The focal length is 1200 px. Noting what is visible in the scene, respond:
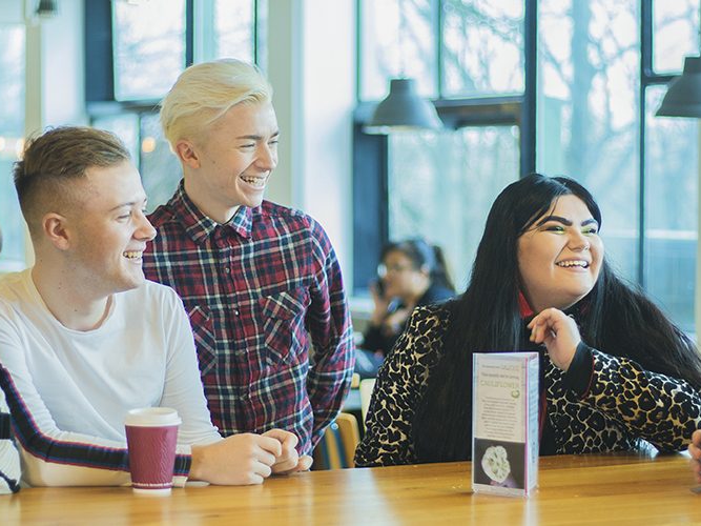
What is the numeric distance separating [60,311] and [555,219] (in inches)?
42.4

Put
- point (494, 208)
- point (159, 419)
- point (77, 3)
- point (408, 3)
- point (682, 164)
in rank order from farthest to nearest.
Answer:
point (77, 3), point (408, 3), point (682, 164), point (494, 208), point (159, 419)

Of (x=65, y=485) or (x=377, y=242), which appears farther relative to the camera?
(x=377, y=242)

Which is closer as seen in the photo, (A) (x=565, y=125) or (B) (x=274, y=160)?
(B) (x=274, y=160)

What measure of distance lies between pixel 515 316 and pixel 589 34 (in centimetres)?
452

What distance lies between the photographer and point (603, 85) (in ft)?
22.4

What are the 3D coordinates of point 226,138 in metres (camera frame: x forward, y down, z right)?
(2.88, -0.30, -0.30)

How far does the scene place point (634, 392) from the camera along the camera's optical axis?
252 centimetres

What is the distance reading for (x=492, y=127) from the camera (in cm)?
755

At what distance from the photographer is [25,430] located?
2.14 meters

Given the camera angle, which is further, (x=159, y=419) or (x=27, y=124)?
(x=27, y=124)

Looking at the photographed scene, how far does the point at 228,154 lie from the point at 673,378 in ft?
3.77

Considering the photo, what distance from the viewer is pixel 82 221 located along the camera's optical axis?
2.36 meters

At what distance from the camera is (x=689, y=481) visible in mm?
2333

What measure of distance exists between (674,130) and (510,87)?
1213 mm

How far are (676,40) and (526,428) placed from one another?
475cm

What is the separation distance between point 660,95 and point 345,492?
4875mm

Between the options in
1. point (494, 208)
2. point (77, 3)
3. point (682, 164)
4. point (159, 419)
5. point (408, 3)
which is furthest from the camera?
point (77, 3)

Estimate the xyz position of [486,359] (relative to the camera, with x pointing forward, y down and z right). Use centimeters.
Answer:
(213, 17, 24)

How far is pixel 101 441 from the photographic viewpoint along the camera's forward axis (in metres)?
2.17

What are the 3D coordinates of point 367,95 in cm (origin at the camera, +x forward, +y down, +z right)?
(834, -117, 12)

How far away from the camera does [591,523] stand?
1.98 meters

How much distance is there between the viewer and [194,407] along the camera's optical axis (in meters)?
2.46
